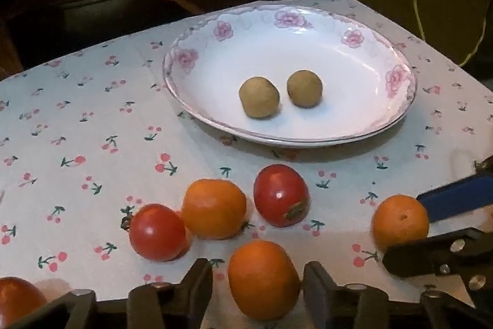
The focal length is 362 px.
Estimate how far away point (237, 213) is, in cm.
18.3
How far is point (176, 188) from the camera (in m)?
0.214
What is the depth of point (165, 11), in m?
0.390
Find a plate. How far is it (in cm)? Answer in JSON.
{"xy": [394, 75], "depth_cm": 25.7}
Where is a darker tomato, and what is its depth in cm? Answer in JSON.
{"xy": [6, 303], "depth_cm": 12.2}
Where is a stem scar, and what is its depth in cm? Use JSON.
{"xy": [296, 209], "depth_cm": 18.8}
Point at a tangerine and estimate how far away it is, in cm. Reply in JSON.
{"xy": [263, 280], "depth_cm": 13.9}
